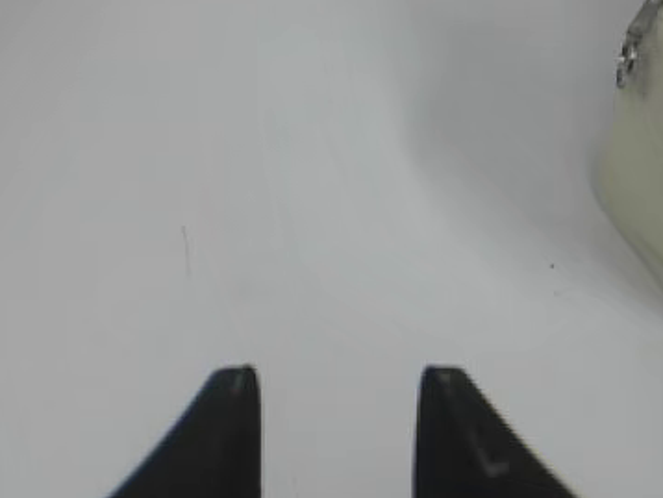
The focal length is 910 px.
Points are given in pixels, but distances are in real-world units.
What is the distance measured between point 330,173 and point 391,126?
56 mm

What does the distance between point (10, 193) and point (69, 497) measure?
0.641 feet

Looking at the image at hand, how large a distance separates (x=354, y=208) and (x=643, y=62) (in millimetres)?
169

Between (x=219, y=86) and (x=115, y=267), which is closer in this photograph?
(x=115, y=267)

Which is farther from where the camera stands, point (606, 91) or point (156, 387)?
point (606, 91)

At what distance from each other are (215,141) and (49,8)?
196mm

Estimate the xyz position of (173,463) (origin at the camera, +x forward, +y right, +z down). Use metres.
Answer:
(0.092, -0.016, 0.021)

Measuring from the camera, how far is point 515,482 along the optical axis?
0.090 metres

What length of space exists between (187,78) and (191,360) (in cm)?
22.1

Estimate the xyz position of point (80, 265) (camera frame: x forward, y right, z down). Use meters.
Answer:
(0.477, -0.131, 0.009)

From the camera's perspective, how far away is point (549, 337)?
44.8 cm

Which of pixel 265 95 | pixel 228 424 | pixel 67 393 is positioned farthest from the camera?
pixel 265 95

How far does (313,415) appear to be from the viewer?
41.8 centimetres

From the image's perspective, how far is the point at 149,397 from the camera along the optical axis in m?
0.424

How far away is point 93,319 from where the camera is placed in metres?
0.453

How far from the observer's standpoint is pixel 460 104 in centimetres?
56.8

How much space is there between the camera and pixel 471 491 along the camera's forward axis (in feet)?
0.292

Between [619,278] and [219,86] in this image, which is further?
[219,86]

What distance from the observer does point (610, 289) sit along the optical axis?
46.9cm

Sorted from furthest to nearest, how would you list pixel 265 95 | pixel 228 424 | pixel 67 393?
1. pixel 265 95
2. pixel 67 393
3. pixel 228 424

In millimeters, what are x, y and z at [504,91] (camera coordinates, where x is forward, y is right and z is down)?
(577, 110, -100)

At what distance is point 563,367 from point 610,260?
0.076 meters

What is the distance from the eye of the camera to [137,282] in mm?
469
